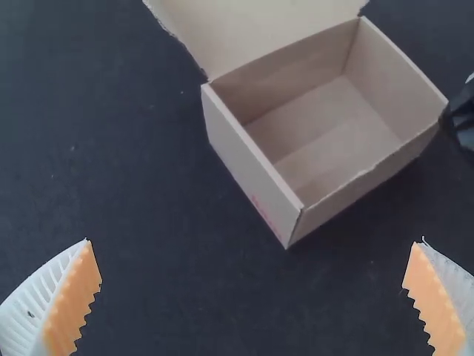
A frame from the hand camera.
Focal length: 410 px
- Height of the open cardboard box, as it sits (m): 0.092
